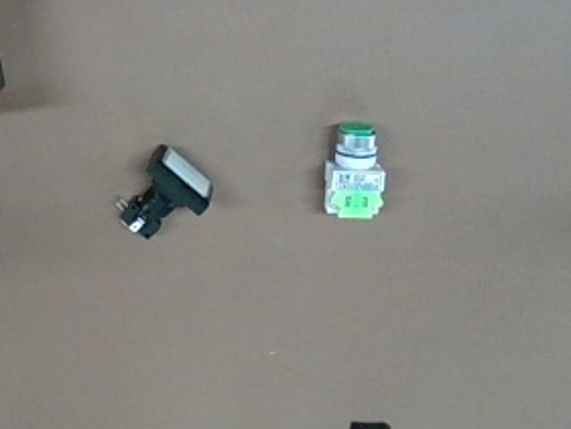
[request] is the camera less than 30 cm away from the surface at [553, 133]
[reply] No
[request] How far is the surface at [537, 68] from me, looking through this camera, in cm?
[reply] ~58.3 cm
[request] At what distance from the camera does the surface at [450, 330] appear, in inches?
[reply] ~25.4 in
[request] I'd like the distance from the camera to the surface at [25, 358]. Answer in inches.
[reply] ~24.0 in
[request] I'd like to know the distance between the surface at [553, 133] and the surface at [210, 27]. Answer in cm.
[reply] ~26.1 cm
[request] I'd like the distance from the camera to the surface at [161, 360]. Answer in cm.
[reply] ~62.3 cm
